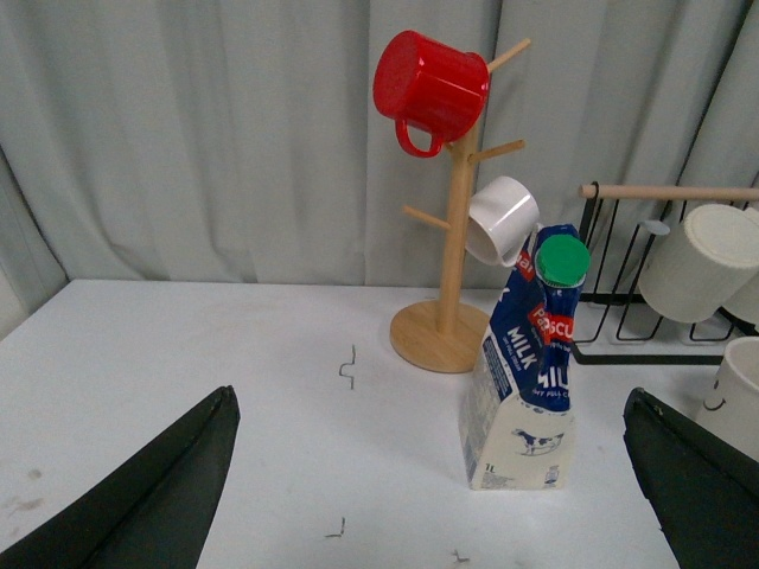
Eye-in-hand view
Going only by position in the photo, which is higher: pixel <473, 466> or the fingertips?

The fingertips.

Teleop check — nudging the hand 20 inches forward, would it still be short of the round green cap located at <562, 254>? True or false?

False.

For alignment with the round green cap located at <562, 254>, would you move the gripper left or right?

right

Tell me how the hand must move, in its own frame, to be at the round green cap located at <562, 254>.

4.0 inches to the right, 2.1 inches down, 7.0 inches forward.

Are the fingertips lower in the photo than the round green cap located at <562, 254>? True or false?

True.

